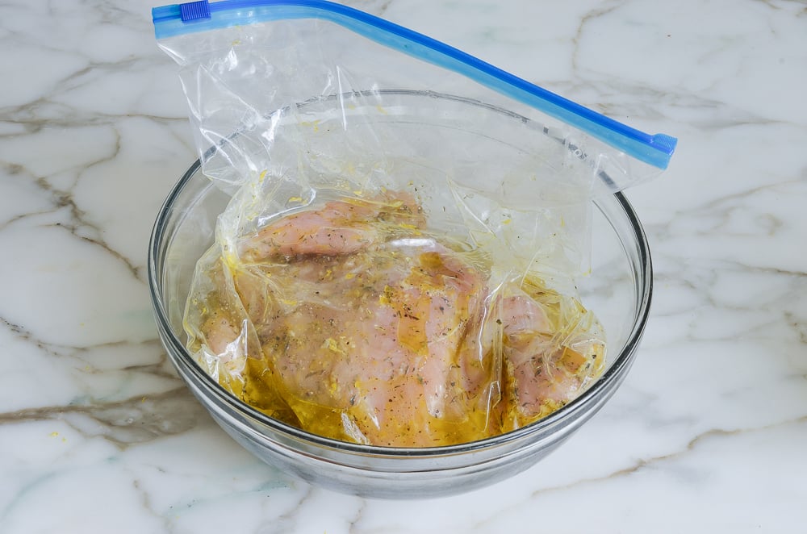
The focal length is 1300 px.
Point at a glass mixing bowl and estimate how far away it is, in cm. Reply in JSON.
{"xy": [403, 465], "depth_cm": 63.4}
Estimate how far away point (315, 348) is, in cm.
70.2
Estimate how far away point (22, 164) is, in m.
0.916
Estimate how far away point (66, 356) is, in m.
0.795
